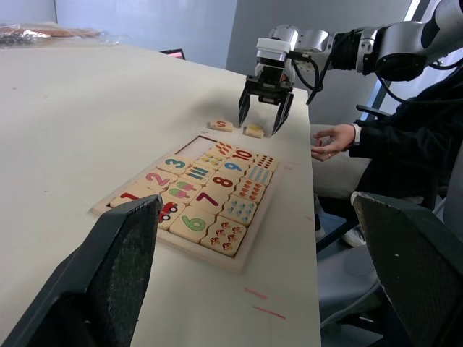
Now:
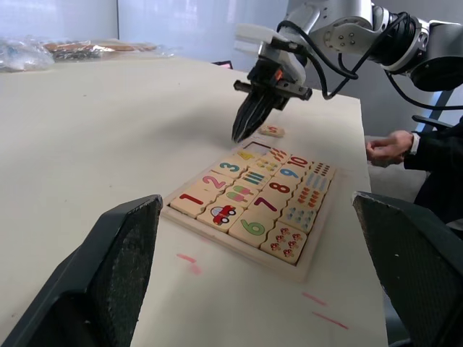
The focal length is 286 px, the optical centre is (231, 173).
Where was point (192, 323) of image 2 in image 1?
hidden
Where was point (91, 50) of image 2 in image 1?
[21, 35]
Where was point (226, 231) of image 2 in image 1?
[167, 229]
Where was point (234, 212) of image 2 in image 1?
[175, 209]
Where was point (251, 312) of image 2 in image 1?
[189, 307]
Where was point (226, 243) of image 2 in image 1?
[167, 241]
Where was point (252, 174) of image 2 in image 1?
[196, 169]
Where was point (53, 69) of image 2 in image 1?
out of view
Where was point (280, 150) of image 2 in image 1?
[226, 144]
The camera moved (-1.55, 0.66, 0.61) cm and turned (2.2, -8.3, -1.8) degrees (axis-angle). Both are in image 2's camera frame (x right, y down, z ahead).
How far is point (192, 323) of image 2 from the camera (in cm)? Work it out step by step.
In image 1: hidden, so can't triangulate
Depth by eye ≈ 15.7 cm
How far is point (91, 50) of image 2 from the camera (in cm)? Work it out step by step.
In image 1: (21, 35)
Lens distortion: small
Without the rotation = (21, 35) rotated by (-2.2, 8.3, 1.8) degrees = (85, 54)
Disparity in x = 85 − 91 = -6 px, too small to triangulate
Depth by eye ≈ 65.6 cm
